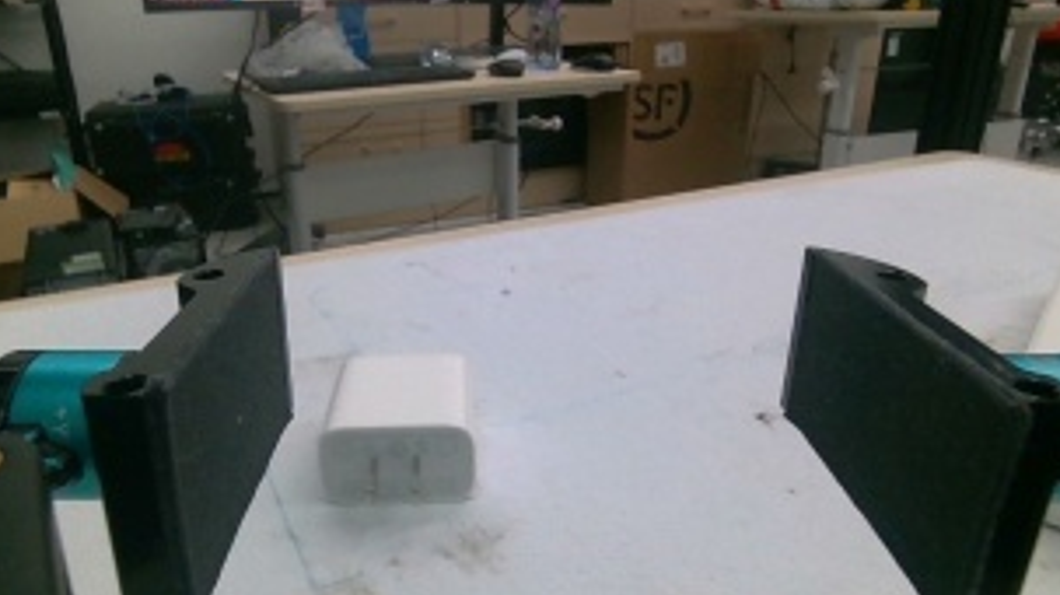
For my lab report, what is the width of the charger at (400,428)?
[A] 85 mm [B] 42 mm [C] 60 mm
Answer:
B
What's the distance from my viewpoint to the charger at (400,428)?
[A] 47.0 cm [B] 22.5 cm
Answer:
B
